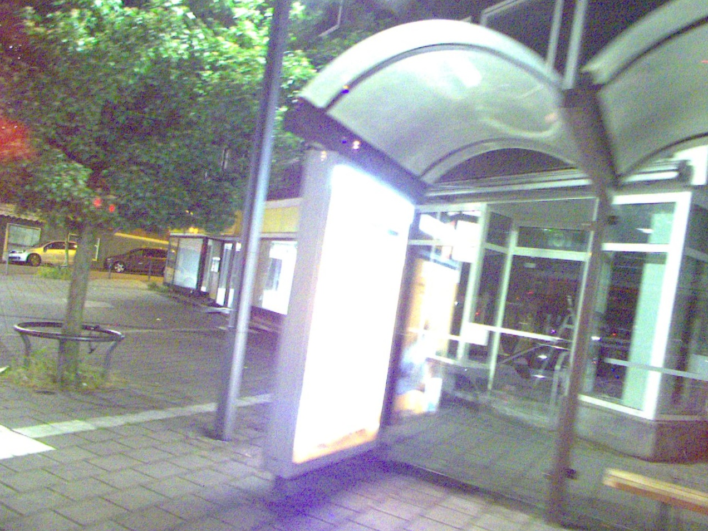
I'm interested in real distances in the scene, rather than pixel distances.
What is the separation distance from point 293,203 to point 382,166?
1031 centimetres

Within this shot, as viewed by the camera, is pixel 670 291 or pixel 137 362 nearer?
pixel 670 291

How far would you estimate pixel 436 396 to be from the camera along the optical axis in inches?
327

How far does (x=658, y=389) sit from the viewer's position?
20.7 feet

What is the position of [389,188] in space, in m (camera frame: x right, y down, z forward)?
(0.26, -0.54, 4.10)

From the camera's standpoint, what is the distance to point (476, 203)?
9.07 meters

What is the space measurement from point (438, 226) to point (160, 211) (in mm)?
5098

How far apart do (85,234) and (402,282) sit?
4085mm

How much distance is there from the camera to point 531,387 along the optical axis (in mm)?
10568

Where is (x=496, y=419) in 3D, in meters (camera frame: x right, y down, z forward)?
(1.89, 1.98, 7.27)

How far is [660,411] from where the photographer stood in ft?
20.8

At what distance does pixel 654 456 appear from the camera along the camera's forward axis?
6187 millimetres

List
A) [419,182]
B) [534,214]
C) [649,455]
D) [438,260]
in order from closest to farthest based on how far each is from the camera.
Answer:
[419,182]
[649,455]
[534,214]
[438,260]

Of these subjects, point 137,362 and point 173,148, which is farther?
point 137,362

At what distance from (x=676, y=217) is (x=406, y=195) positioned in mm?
4059

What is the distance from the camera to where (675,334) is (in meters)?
6.52

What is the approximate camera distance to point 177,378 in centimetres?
730

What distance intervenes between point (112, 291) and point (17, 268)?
8500 mm

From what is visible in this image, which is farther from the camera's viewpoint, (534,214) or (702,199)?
(534,214)

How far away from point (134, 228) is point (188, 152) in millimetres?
1376

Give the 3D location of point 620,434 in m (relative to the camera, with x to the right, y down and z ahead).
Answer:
(3.13, 1.92, 6.44)

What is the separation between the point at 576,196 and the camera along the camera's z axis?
7.63 meters

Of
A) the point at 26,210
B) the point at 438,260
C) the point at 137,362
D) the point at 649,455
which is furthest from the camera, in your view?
the point at 438,260
